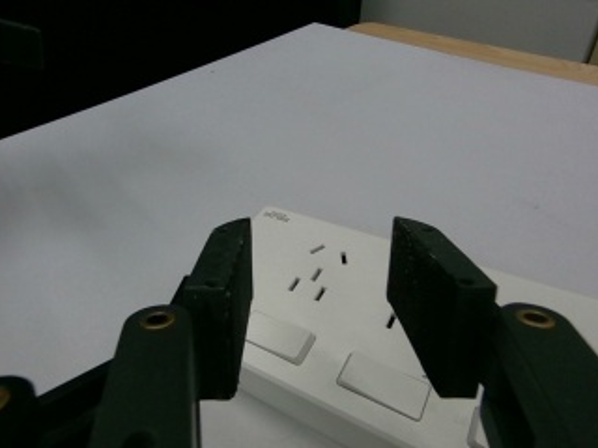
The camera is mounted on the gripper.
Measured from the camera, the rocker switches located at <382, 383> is 14 cm away.
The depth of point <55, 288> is 22 cm.
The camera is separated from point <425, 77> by 38 cm.
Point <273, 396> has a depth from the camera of 15 cm.
